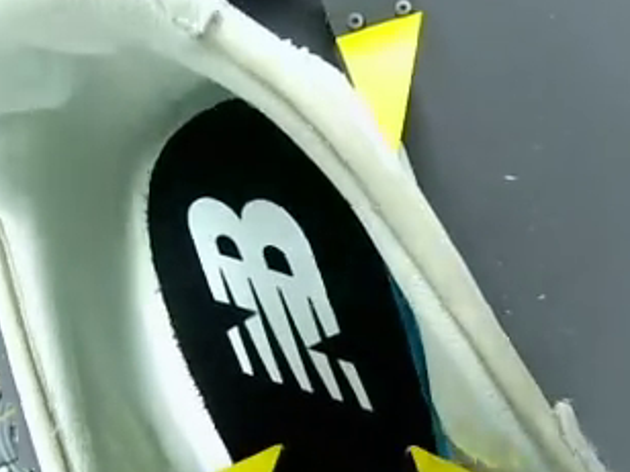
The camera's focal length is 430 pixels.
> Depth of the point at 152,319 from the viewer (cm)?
10 centimetres
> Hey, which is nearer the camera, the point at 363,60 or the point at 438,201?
The point at 363,60
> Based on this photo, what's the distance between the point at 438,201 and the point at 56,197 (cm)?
11 centimetres
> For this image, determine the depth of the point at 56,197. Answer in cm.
8 centimetres
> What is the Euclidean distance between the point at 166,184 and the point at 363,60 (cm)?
5 centimetres
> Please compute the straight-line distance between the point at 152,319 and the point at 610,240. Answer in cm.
14 centimetres
